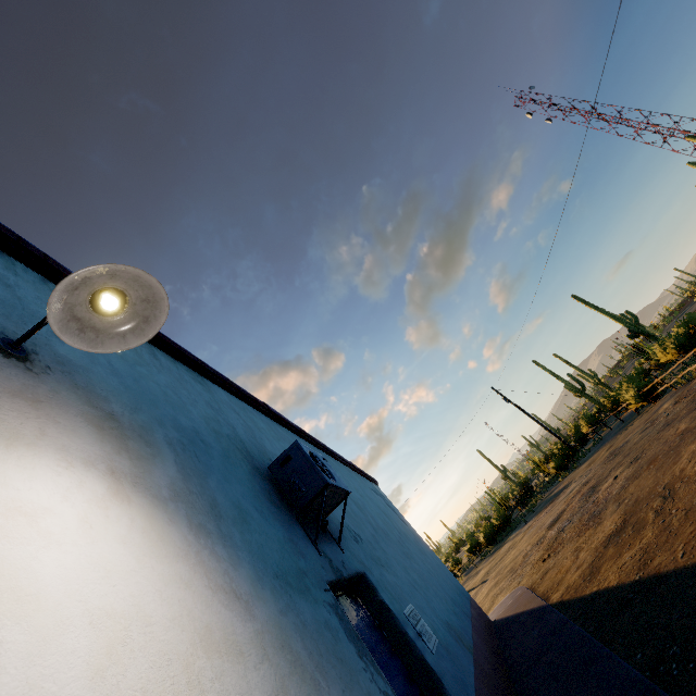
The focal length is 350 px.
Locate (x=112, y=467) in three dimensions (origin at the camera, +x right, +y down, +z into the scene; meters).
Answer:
(-1.10, 0.56, 1.62)

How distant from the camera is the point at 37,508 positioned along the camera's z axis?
1162mm

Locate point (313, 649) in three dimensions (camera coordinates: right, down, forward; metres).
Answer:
(-0.18, 1.59, 1.83)

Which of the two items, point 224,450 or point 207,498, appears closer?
point 207,498

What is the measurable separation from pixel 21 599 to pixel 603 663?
5522mm

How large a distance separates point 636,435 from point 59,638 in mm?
19545

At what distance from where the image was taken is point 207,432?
2914 millimetres

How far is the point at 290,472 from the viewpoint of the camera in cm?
328

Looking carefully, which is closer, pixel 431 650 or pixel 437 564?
pixel 431 650

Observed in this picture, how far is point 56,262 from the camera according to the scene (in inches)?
108

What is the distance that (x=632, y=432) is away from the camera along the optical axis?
57.0 feet

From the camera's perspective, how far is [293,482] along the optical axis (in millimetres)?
3188

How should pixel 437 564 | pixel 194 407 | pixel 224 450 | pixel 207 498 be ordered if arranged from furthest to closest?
1. pixel 437 564
2. pixel 194 407
3. pixel 224 450
4. pixel 207 498

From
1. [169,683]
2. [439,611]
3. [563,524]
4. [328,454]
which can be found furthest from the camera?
[563,524]

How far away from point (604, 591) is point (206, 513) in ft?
21.2

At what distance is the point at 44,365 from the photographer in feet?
5.82

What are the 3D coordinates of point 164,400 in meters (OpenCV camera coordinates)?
(-1.42, 0.41, 2.69)

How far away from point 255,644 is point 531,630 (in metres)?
7.58

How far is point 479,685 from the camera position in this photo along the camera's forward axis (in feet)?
12.6

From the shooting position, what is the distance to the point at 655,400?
758 inches

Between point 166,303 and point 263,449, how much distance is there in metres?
2.59

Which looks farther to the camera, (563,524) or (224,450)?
(563,524)

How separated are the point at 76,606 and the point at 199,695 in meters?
0.50
